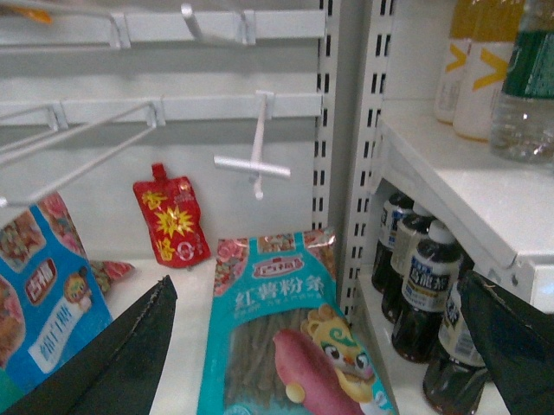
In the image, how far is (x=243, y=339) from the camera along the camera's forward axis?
1.374ft

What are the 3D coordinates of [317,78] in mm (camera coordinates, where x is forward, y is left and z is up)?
(488, -47, 194)

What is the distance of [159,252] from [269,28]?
37.8 cm

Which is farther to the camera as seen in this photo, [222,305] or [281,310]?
[222,305]

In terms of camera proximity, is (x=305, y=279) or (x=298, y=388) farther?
(x=305, y=279)

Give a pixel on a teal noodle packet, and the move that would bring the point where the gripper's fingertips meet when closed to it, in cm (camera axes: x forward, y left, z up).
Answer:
(286, 347), offset (28.5, 0.6, -12.3)

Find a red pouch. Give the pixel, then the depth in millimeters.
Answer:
[170, 221], 555 millimeters

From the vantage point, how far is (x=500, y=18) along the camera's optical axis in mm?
345

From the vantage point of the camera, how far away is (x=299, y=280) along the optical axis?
0.48 metres

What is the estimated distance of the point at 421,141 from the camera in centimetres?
40.3

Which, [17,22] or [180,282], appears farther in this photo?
[180,282]

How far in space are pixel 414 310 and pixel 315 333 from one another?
13.7 centimetres

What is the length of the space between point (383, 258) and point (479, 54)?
1.061ft

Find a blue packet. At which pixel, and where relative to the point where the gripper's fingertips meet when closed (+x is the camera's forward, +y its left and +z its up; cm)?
[39,295], offset (20.2, 22.2, -4.7)

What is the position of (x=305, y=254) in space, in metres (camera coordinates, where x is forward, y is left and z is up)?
(0.547, -0.033, -0.061)

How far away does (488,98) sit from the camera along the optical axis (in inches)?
14.59

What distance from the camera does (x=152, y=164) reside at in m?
0.52

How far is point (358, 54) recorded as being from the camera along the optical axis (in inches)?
19.47

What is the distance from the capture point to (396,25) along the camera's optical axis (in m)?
0.46

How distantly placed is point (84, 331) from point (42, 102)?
29.9cm
